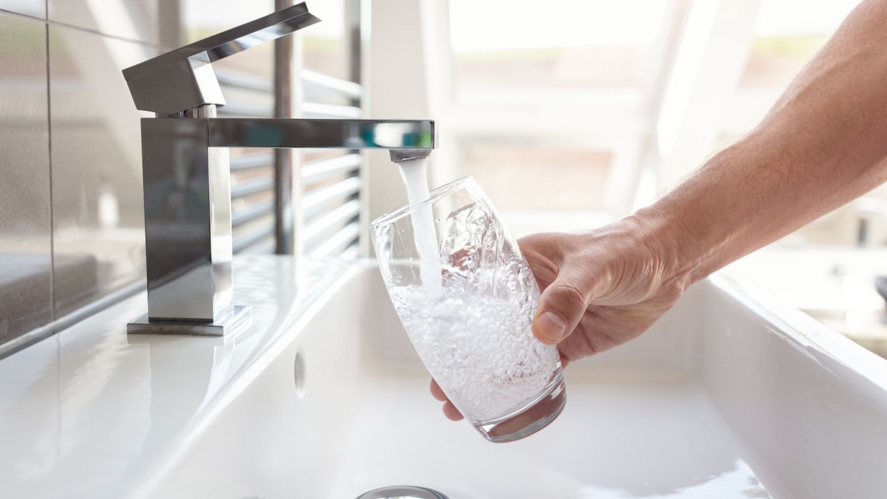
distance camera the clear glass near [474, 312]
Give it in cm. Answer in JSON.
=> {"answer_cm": 49.6}
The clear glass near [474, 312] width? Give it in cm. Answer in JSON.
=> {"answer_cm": 6.5}
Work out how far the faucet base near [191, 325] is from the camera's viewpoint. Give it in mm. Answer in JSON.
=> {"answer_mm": 553}
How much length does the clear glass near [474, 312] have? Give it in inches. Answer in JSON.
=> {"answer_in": 4.8}
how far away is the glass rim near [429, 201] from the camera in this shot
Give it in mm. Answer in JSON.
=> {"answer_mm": 496}
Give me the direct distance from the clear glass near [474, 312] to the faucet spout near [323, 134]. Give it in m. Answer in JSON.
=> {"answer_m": 0.116}
